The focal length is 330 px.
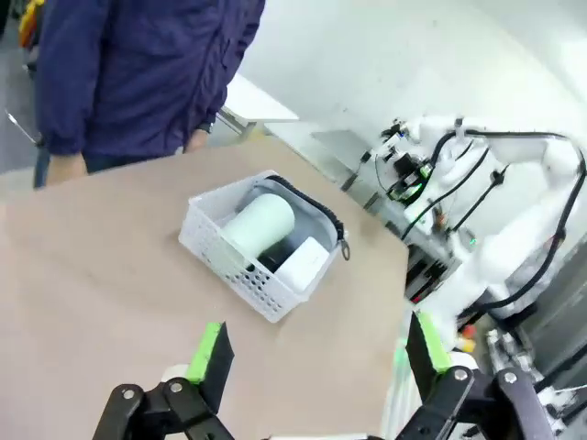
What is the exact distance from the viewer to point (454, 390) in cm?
8.3

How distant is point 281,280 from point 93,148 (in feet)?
1.423

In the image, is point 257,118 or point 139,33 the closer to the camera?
point 139,33

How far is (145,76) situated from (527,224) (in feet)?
2.942

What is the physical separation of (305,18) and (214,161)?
106.67 inches

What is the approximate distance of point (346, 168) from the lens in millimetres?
1921

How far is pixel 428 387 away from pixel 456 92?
3.414 m

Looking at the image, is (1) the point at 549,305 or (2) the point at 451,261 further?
(1) the point at 549,305

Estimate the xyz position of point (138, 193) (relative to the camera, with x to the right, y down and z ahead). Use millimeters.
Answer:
(-265, -70, 498)

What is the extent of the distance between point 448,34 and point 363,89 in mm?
1077

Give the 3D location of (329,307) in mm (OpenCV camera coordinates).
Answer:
(52, 126, 578)

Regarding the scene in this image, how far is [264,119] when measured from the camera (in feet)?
4.333

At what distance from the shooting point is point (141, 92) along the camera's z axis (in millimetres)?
491

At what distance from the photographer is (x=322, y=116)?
3388 millimetres

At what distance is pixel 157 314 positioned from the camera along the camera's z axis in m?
0.363

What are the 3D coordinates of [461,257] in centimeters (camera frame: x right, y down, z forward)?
(92.5, 11.8, 174.5)

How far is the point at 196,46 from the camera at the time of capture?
19.58 inches

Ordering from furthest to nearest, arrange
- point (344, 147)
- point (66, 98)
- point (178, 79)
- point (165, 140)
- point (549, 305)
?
1. point (549, 305)
2. point (344, 147)
3. point (165, 140)
4. point (178, 79)
5. point (66, 98)

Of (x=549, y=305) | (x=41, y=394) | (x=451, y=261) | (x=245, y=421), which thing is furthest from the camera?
(x=549, y=305)

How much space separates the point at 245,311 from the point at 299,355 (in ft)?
0.326

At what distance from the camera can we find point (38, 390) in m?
0.210

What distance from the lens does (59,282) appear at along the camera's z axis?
0.997 ft
